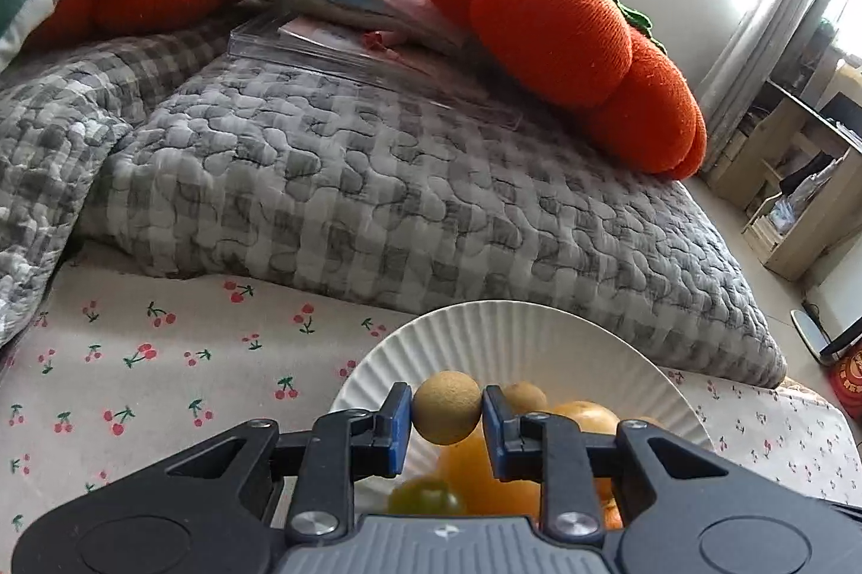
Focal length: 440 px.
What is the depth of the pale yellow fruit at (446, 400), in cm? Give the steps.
Actual size ≈ 2.5 cm
Edges: (446, 371), (446, 445)
Size in the image = 445 − 371 = 74 px
Depth = focal length × actual size ÷ size in the image = 440 × 2.5 ÷ 74 = 14.9 cm
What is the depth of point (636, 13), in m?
0.338
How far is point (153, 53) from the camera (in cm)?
26.6
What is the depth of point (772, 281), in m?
1.486
